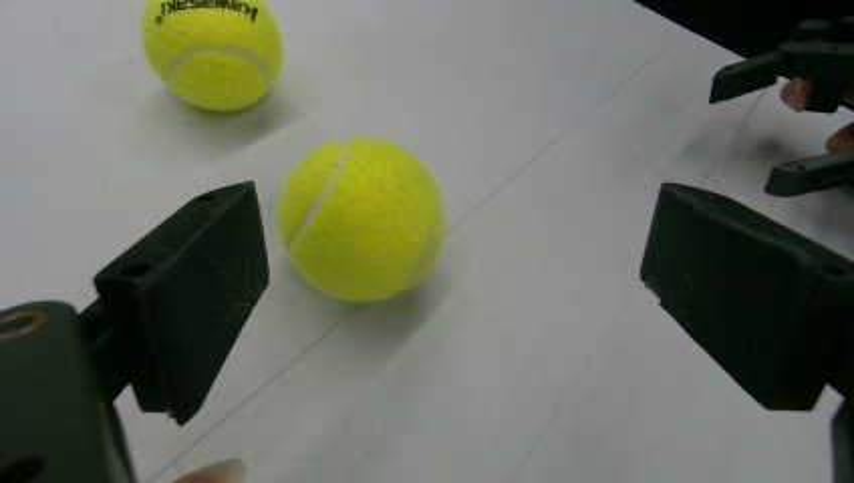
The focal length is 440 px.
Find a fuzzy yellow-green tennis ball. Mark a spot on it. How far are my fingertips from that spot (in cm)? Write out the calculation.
Where the fingertips would meet: pixel (446, 222), depth ≈ 10.8 cm
Fuzzy yellow-green tennis ball: pixel (361, 218), depth ≈ 15.0 cm
Ahead = object depth - fingertip depth = 15.0 - 10.8 = 4.2 cm
Right of the fingertips ≈ -2.7 cm
Down from the fingertips ≈ -0.3 cm
Distance = √(ahead² + right² + down²) = √(4.2² + (-2.7)² + (-0.3)²) = 5.0 cm
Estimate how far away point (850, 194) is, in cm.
33.0
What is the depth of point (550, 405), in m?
0.187
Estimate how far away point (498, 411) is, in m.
0.180
